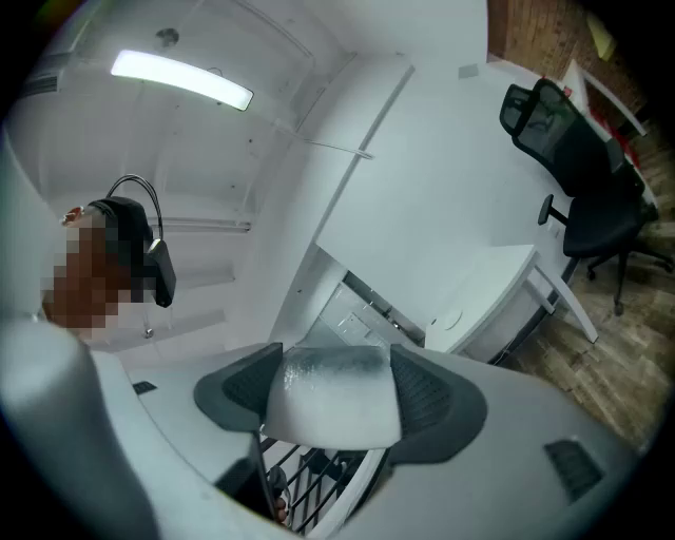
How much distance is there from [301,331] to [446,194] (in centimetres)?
618.1

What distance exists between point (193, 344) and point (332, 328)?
4688 mm

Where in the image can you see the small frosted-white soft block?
(332, 393)

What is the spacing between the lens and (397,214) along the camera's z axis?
1.352 metres

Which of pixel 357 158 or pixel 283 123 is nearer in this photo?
pixel 357 158

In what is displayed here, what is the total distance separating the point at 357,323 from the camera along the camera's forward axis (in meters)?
4.751

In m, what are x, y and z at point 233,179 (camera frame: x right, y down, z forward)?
(-1.525, -1.342, 1.981)

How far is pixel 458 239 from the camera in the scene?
109.2 centimetres

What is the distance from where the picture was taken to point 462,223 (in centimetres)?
105.5

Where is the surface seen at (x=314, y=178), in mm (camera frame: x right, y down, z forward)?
(-239, -1079, 1753)

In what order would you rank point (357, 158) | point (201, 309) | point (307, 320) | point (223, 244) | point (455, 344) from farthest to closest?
point (307, 320)
point (201, 309)
point (223, 244)
point (357, 158)
point (455, 344)

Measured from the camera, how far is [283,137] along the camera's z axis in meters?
1.815

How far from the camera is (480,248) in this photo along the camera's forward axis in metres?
0.999

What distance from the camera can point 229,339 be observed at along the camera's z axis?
14.818 feet

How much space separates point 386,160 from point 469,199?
0.830 m

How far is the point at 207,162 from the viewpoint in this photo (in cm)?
154.5

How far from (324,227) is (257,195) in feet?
4.862

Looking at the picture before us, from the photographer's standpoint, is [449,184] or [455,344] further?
[449,184]
